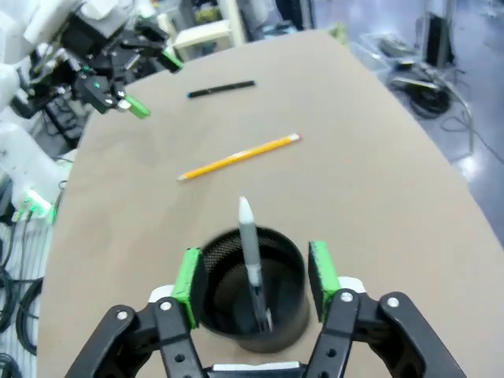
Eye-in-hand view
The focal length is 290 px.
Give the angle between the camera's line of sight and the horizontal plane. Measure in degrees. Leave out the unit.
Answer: 50
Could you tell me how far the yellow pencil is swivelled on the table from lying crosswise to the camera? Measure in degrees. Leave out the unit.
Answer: 17
